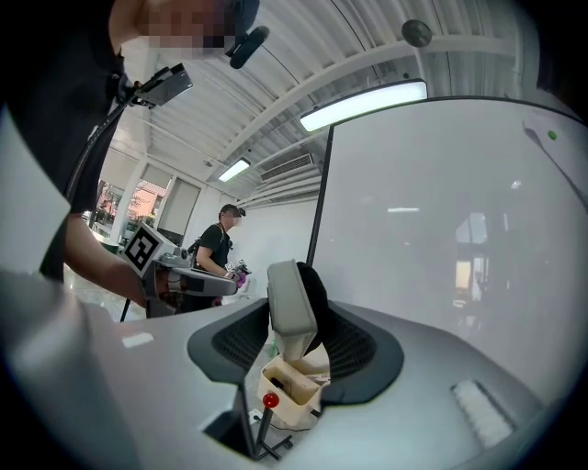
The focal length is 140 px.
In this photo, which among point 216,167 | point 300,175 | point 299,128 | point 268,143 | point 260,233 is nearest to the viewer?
point 299,128

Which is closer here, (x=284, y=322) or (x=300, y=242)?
(x=284, y=322)

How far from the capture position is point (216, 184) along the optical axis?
3.542 meters

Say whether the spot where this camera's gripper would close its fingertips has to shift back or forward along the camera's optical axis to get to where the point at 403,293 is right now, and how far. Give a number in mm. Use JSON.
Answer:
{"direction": "forward", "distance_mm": 91}

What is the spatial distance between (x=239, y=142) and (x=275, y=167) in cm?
74.8

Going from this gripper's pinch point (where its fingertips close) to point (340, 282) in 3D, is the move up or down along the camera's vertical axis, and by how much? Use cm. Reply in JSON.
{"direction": "down", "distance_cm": 5.6}

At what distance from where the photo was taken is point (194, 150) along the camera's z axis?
2288 millimetres

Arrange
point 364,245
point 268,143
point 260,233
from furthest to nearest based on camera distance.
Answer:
1. point 260,233
2. point 268,143
3. point 364,245

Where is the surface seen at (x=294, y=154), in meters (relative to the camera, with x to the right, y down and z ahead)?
(-0.031, -1.274, 2.114)

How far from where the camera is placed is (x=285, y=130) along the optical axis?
1665 mm

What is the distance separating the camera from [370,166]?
0.305m

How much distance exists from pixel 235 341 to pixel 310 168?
2305 millimetres

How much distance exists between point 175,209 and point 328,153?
430.1 centimetres

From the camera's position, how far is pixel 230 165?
260.6 cm

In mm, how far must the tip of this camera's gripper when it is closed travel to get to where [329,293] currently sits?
215

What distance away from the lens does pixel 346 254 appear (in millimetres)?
289

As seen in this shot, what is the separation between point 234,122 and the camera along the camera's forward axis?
5.336 feet

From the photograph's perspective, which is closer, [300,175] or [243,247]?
[300,175]

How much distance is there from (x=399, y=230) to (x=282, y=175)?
241.6 cm

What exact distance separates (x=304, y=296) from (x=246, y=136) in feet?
7.246

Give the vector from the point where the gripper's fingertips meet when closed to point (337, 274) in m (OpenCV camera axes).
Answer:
(0.097, 0.042, 0.182)

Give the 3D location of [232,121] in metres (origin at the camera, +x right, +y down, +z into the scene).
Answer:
(-0.929, -1.616, 1.607)

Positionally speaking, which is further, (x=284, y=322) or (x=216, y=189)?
(x=216, y=189)

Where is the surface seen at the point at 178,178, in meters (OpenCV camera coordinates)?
(-3.236, -1.467, 2.996)

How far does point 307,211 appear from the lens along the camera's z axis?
9.027 feet

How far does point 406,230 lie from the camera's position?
22.3cm

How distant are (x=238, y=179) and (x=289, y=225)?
1.815m
